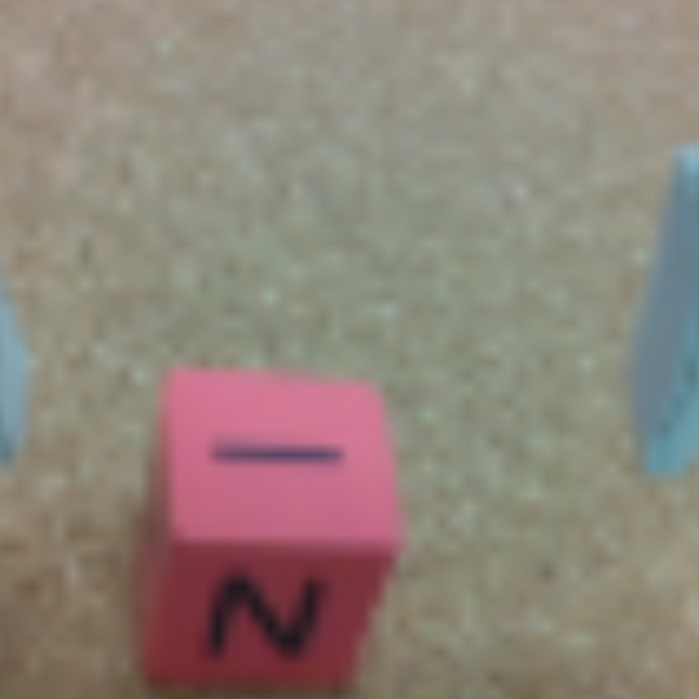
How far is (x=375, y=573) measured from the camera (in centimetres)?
20.5

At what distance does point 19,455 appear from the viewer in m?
0.24

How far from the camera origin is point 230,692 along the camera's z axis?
219mm

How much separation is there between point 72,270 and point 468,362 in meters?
0.08

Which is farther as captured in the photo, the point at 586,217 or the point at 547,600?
the point at 586,217

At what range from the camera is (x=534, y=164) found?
339mm

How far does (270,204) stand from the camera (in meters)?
0.31

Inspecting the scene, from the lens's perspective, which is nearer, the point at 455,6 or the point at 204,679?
the point at 204,679

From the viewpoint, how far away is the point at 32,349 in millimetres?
262

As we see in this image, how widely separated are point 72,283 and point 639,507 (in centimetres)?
11.9

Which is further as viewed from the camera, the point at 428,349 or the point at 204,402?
the point at 428,349

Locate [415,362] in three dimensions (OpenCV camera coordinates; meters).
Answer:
(0.013, 0.003, 0.281)

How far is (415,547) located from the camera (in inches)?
9.75

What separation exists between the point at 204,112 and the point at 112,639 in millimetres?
147

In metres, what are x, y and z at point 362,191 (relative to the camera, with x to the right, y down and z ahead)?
(0.003, -0.036, 0.317)

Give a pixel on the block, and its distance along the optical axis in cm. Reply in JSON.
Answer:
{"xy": [283, 534], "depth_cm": 19.8}

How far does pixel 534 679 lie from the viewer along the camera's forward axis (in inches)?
9.16

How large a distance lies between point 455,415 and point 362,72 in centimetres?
11.7
